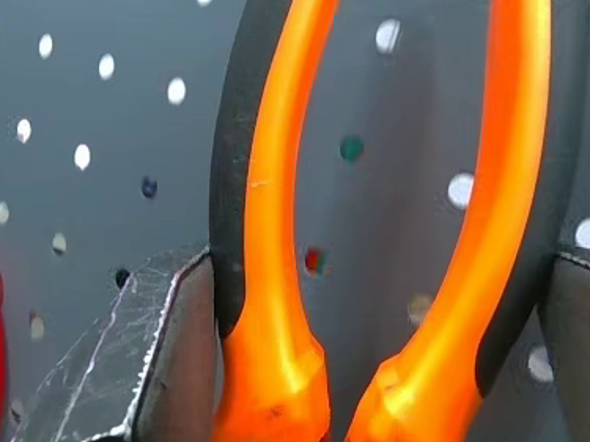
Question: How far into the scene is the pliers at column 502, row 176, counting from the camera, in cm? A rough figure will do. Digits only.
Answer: 9

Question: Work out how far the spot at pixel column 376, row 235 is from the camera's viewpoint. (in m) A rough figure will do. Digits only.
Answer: 0.13

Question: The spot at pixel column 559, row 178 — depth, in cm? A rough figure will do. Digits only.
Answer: 9

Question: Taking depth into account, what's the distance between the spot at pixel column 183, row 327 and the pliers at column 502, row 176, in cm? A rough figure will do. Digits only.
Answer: 5

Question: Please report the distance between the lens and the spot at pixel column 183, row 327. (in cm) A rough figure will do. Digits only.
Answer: 8

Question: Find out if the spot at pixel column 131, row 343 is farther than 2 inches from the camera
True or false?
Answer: true

